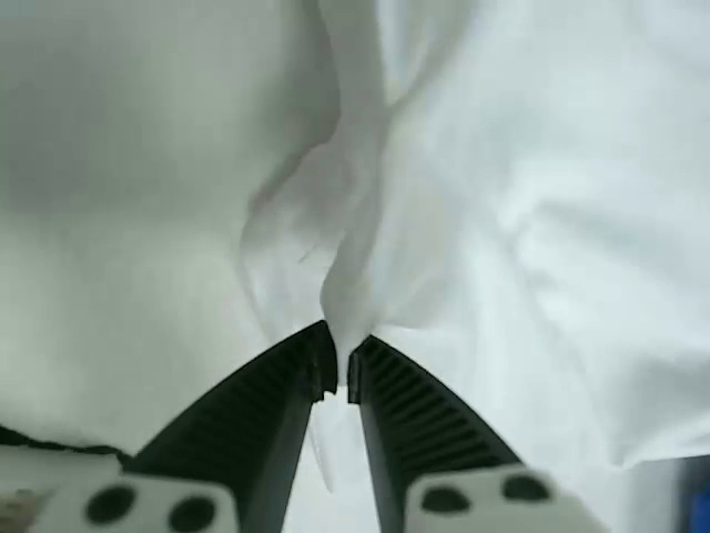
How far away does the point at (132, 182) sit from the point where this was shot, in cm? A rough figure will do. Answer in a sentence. From the lens, the point at (132, 182) is about 15 centimetres away.
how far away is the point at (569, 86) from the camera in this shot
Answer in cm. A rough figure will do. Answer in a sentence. The camera is separated from the point at (569, 86) by 14 centimetres.
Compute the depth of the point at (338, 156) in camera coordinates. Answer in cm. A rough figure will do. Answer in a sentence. The depth of the point at (338, 156) is 15 centimetres.
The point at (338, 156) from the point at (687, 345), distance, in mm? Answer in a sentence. The real-world distance between the point at (338, 156) and the point at (687, 345) is approximately 137 millimetres.
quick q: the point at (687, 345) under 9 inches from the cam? Yes
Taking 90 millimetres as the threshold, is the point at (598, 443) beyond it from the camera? Yes
